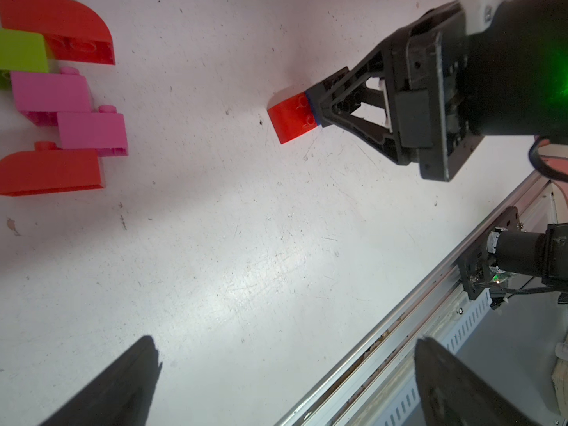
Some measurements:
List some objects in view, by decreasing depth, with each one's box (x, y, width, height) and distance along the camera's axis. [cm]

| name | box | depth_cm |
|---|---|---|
| pink toy block | [57, 105, 71, 52] | 15.1 |
| pink toy block | [10, 67, 82, 59] | 13.7 |

